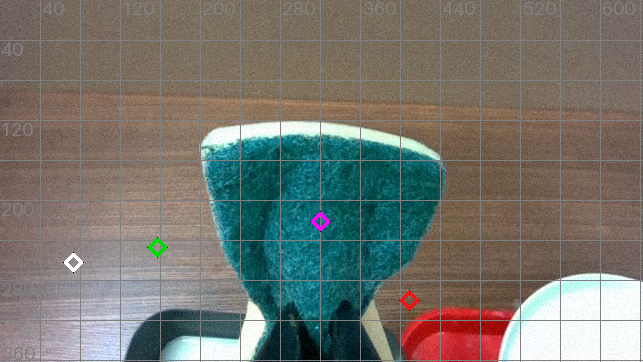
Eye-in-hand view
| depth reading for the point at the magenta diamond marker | 3.4 in |
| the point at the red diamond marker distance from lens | 12.5 in |
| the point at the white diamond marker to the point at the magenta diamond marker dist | 13.5 in |
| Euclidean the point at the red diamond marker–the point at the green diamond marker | 9.1 in |
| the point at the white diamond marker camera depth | 13.4 in |
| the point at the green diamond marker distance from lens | 13.8 in |
